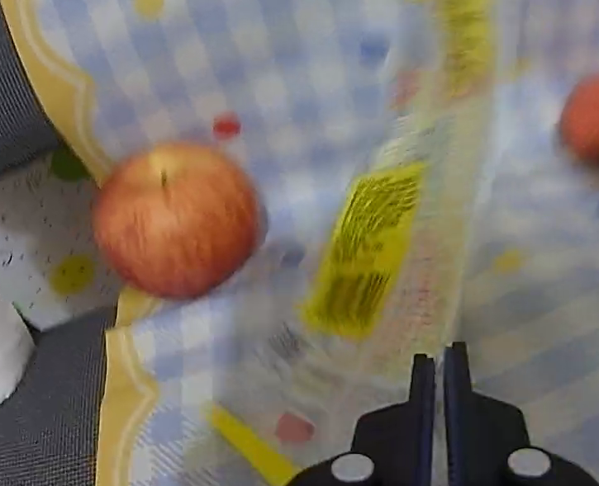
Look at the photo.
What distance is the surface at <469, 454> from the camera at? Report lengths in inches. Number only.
3.1
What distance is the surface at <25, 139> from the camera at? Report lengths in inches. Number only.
9.4
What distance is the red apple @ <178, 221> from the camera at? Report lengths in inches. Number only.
8.6
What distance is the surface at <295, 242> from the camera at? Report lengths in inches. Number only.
10.2
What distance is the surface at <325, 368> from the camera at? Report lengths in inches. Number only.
7.5
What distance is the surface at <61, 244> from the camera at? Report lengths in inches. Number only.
17.2
